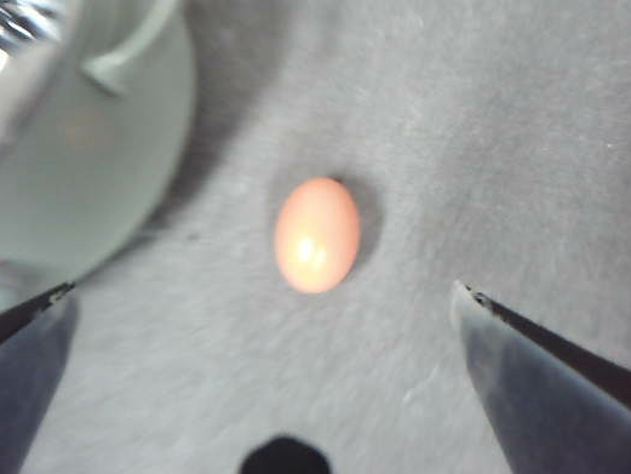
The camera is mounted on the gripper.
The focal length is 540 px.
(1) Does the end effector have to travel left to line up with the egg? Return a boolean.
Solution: False
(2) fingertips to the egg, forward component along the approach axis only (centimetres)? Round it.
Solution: 13
